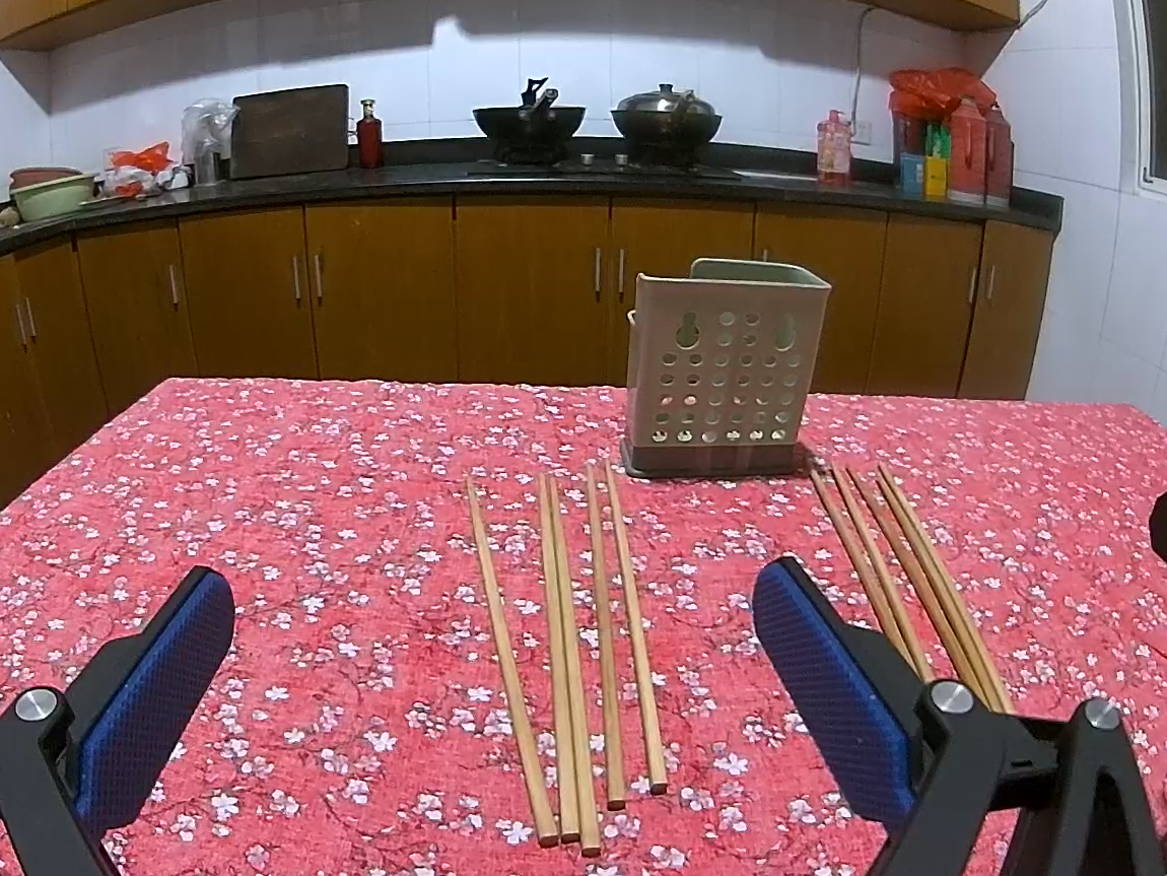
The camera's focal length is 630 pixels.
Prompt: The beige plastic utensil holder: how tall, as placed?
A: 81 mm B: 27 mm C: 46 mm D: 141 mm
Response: D

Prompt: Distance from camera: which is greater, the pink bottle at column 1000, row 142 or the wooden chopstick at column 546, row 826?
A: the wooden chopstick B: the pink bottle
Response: B

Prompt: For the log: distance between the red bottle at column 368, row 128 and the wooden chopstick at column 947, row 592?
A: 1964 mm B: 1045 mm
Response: A

